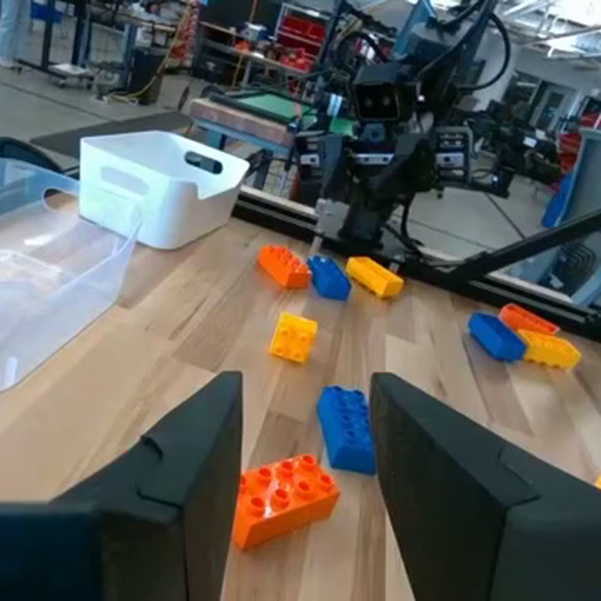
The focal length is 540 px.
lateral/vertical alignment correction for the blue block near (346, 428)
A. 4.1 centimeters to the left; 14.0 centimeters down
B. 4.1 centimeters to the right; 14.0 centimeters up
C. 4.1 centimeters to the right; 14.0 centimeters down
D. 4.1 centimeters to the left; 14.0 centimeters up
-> C
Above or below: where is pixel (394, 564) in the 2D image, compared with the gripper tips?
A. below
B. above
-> A
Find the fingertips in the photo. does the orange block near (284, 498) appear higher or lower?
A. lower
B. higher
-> A
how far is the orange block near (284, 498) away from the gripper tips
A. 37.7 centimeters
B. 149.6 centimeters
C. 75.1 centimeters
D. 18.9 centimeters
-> D
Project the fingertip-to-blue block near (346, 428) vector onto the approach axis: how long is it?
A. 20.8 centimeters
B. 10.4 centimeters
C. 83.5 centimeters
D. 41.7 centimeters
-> A
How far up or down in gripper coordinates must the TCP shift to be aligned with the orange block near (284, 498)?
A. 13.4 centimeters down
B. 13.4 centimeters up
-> A
